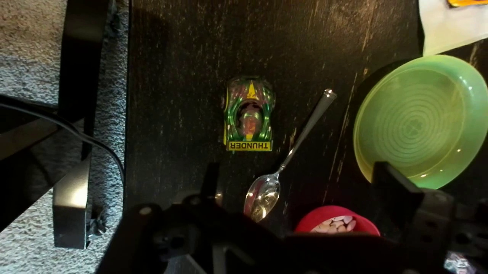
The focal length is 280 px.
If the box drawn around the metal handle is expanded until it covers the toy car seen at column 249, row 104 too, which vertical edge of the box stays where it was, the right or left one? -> right
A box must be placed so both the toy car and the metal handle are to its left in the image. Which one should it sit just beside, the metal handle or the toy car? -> the metal handle
